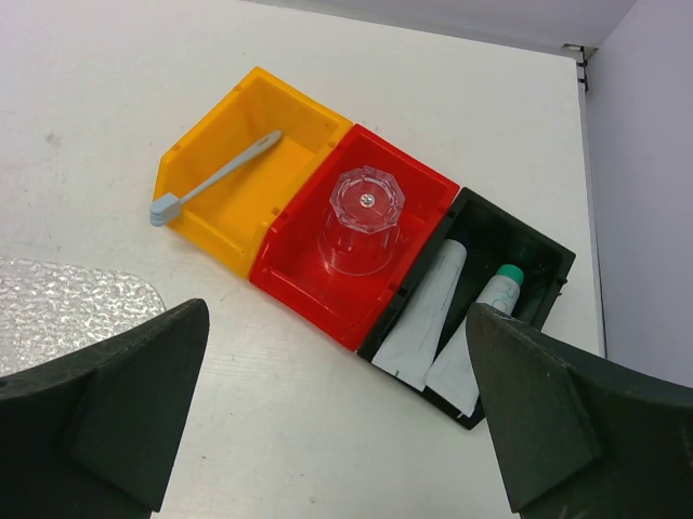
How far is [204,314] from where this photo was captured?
14.6 cm

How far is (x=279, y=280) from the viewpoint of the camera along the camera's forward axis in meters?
0.388

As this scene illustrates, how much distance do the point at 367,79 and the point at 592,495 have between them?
1.749 feet

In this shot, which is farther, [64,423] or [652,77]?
[652,77]

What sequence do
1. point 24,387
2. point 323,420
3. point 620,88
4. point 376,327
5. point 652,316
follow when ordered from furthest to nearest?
point 620,88 > point 652,316 > point 323,420 > point 376,327 > point 24,387

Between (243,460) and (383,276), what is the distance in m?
0.217

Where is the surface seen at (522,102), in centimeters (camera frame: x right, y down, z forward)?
(22.9, -20.0, 54.4)

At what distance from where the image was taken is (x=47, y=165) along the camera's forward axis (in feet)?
1.505

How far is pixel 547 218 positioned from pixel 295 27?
0.400 m

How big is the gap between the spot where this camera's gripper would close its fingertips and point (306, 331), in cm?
27.8

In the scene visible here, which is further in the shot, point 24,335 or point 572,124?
point 572,124

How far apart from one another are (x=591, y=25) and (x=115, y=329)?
2.251 feet

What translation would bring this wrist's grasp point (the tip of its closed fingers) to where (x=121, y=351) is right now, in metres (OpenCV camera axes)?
(-0.047, 0.002, -0.055)

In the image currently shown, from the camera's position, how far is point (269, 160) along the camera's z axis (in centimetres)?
48.2

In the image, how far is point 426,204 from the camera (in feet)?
1.441

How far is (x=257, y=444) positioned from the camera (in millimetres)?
380

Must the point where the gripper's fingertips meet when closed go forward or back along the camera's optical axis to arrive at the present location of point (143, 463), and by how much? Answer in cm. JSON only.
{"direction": "back", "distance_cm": 4.9}

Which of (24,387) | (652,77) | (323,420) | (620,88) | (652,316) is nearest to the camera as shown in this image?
(24,387)

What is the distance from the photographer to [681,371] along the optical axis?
378mm

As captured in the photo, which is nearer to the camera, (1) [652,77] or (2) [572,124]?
(1) [652,77]

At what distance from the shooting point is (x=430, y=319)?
15.02 inches

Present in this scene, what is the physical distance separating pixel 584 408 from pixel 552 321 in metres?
0.409

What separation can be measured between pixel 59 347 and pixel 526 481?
428 mm

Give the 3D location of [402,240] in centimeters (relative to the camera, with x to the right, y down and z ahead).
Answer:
(6.2, -1.8, 45.7)

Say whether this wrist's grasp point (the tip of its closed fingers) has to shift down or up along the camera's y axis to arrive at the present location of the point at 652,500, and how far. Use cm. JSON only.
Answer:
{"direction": "down", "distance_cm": 1.8}

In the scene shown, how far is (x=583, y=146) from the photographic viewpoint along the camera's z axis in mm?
530

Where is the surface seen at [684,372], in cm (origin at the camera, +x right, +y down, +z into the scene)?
(30.3, 10.2, 37.5)
